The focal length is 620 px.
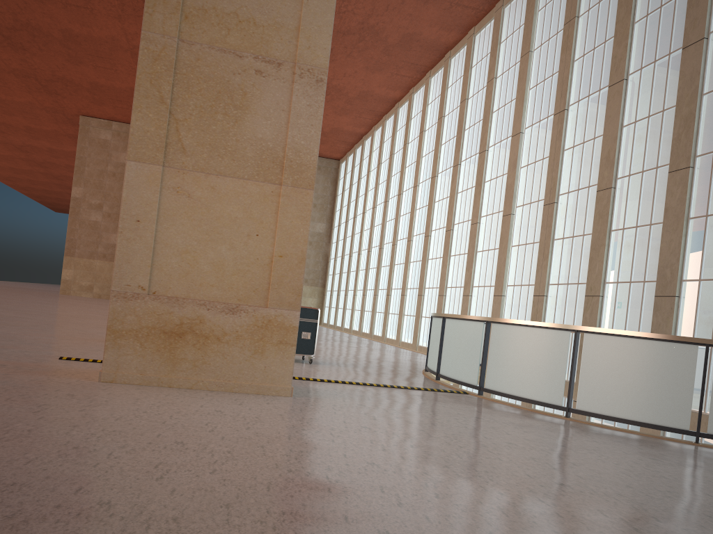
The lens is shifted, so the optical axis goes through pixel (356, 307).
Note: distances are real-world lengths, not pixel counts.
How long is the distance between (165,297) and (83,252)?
5519 centimetres

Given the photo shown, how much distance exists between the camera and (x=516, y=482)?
6.30m

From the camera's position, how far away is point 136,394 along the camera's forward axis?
8.92 meters

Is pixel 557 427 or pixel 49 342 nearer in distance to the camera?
pixel 557 427

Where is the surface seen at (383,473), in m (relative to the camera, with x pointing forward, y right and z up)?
(6.05, 0.26, -1.64)

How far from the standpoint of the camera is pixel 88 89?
50.9 metres

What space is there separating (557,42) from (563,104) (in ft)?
10.4

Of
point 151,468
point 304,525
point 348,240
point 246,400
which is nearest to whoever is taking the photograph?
point 304,525

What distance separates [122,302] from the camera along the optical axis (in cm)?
974

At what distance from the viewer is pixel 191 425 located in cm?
727

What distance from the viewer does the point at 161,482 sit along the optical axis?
16.4 feet

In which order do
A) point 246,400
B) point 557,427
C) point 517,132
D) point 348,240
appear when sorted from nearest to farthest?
point 246,400 < point 557,427 < point 517,132 < point 348,240

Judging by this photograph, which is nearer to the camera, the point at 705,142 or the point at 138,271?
the point at 138,271

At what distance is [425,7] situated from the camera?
31272mm

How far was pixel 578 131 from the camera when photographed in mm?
22180

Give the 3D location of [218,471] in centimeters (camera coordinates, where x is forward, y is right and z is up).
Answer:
(550, -123, -146)

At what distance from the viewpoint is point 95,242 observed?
59.9m

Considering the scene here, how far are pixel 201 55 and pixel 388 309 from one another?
1290 inches

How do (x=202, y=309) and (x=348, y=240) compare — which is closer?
(x=202, y=309)

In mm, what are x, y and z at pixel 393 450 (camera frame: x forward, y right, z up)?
(7175, 434, -1666)

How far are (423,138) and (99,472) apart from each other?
36.6 m

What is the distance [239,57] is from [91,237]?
55.1 metres

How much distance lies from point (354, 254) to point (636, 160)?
1444 inches
